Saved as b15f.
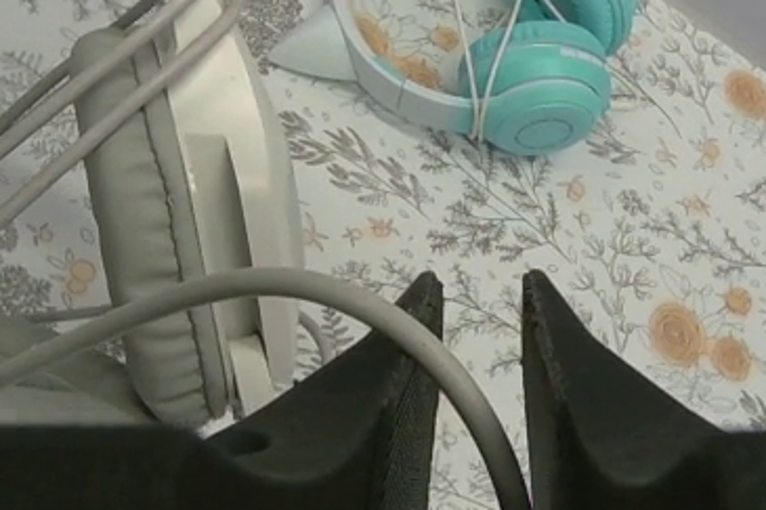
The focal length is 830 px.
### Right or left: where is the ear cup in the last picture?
left

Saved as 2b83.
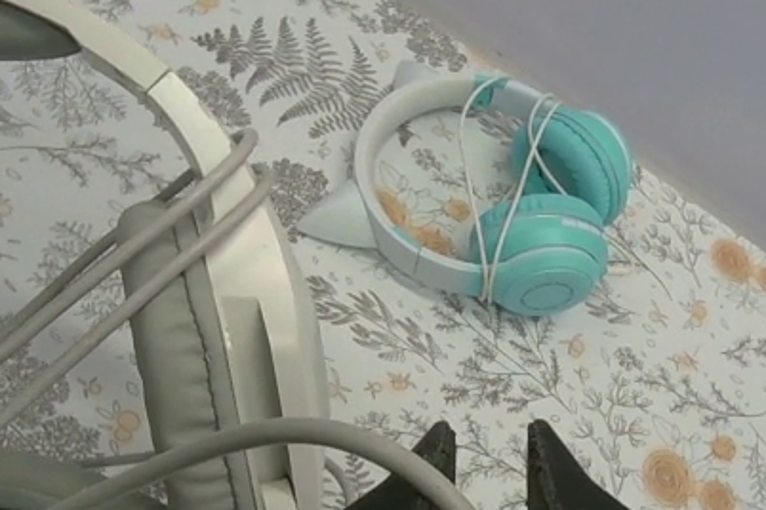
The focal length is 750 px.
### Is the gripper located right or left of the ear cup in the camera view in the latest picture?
right

